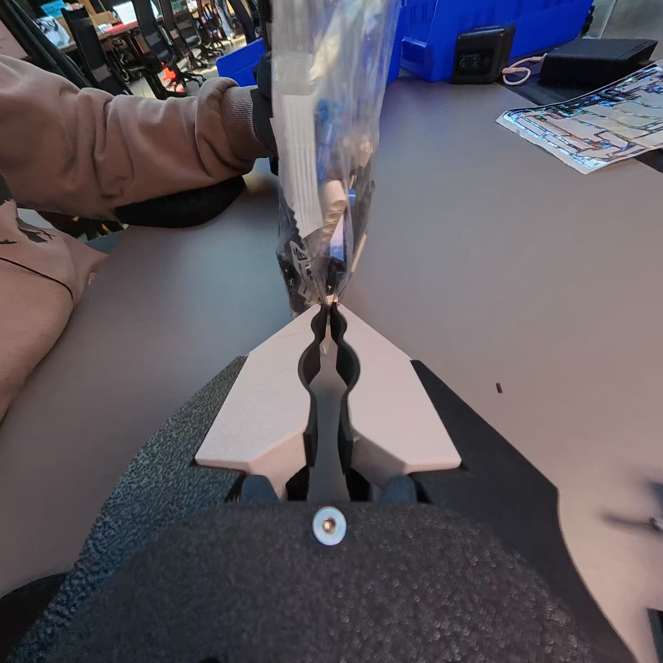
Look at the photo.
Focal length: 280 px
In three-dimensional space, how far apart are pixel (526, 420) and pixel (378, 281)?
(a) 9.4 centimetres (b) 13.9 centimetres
b
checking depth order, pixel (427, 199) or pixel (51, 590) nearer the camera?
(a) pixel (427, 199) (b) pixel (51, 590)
b
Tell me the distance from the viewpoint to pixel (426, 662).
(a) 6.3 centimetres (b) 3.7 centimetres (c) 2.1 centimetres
b
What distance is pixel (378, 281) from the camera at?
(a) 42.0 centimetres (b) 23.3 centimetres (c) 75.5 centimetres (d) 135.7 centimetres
b
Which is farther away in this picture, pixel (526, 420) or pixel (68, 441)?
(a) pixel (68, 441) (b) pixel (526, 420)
a
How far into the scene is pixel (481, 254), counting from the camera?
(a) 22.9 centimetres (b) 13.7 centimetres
a
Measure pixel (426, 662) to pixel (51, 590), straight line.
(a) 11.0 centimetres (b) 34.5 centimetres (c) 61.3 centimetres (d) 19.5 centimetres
d
